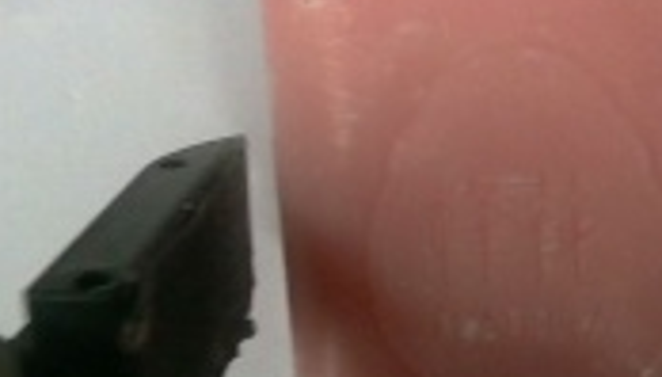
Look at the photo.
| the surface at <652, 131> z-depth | 7.8 cm |
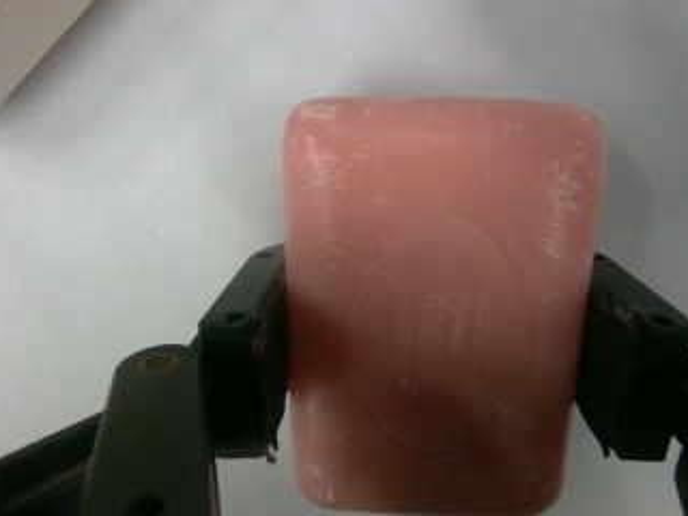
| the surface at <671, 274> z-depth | 10.6 cm |
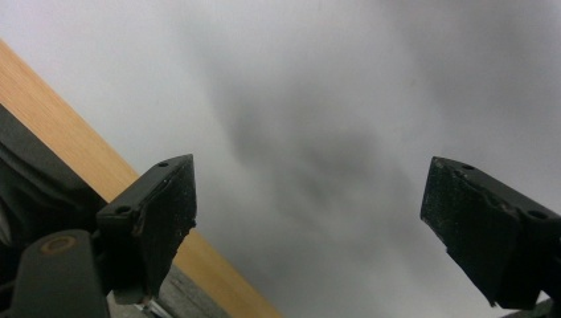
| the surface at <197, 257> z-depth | 16.5 cm |
